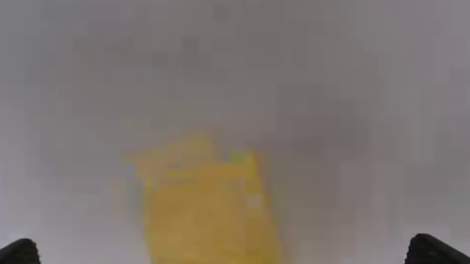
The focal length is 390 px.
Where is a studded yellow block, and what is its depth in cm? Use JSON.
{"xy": [208, 226], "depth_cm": 10.8}
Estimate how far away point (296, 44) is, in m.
0.09
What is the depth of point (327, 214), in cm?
10.5
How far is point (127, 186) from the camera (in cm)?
10.5
